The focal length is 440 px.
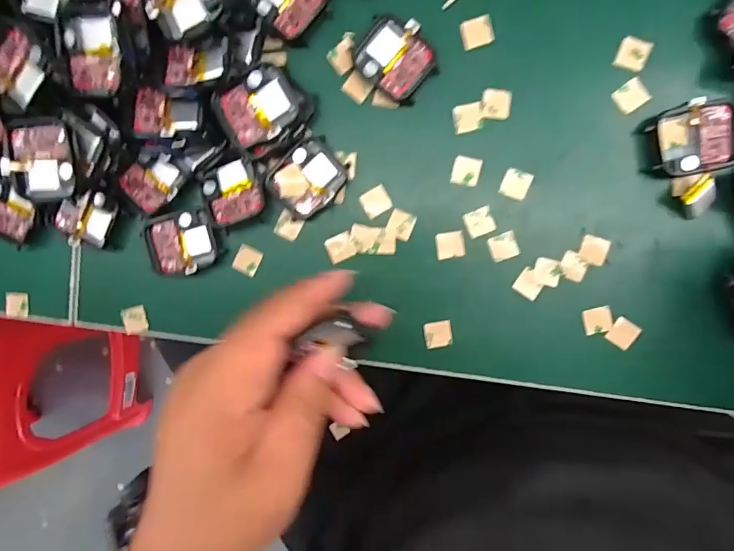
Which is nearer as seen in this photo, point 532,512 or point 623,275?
point 532,512

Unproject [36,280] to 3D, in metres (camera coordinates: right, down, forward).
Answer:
(-0.221, 0.003, 0.286)

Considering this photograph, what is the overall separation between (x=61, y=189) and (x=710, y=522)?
39.8 centimetres

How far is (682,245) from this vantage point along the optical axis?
0.878 ft

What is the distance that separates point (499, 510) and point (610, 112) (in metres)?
0.232

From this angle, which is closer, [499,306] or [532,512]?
[532,512]

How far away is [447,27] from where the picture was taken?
25.8 cm

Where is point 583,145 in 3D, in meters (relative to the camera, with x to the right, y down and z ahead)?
(0.126, -0.076, 0.264)

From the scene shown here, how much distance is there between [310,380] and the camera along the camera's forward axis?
205 mm

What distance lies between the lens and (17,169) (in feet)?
0.764

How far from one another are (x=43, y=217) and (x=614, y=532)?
1.220 feet

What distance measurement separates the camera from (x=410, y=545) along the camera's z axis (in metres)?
0.247

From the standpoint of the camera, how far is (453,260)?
0.273 meters

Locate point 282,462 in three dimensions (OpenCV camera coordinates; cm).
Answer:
(-3.7, 8.0, 18.9)

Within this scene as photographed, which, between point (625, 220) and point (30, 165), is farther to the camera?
point (625, 220)

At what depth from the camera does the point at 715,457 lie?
1.040 feet

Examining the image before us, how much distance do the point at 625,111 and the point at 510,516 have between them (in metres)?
0.235

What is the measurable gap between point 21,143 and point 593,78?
32.0 centimetres

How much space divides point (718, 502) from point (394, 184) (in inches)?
10.33

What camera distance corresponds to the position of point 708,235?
0.868 ft

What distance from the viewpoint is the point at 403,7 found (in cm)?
25.6
